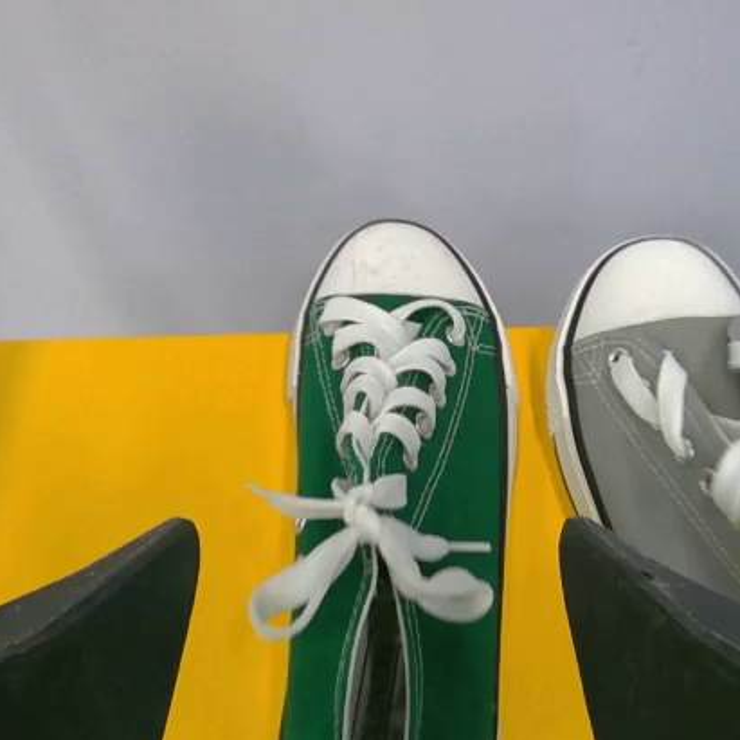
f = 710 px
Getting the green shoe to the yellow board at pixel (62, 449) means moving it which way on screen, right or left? Left
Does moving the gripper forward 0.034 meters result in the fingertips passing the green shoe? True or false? False
